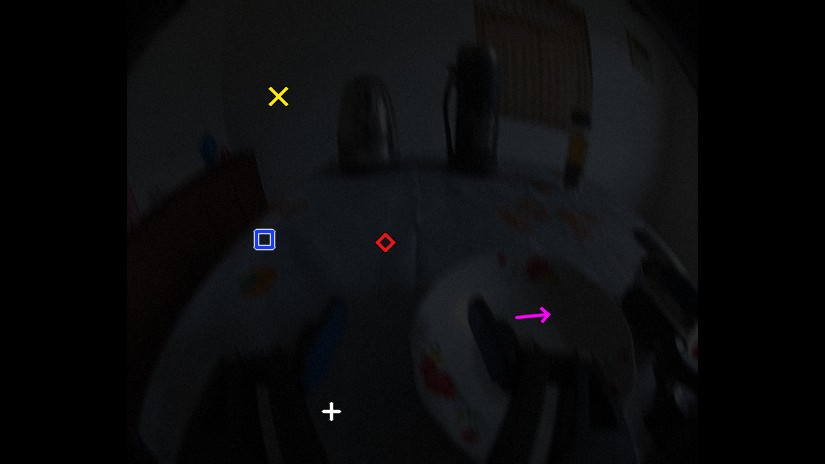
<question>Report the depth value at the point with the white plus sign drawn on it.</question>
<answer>11.0 centimetres</answer>
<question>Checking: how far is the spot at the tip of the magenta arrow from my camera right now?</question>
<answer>15.5 centimetres</answer>
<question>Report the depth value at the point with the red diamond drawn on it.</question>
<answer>27.1 centimetres</answer>
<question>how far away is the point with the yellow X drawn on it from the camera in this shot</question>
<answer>138.8 centimetres</answer>
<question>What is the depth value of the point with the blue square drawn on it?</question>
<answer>28.3 centimetres</answer>
